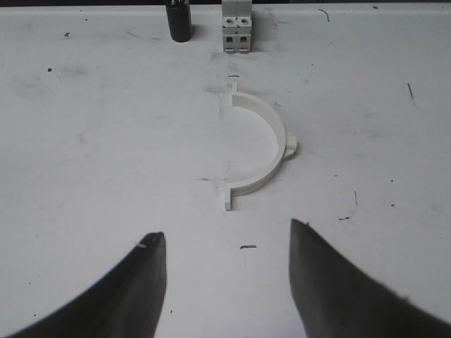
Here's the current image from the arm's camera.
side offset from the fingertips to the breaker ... Right: 0.6 inches.
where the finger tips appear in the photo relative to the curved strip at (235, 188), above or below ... Below.
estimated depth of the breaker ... 16.5 inches.
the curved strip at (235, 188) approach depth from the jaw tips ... 8.5 inches.
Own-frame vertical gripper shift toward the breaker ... Up.
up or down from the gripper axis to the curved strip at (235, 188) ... Down.
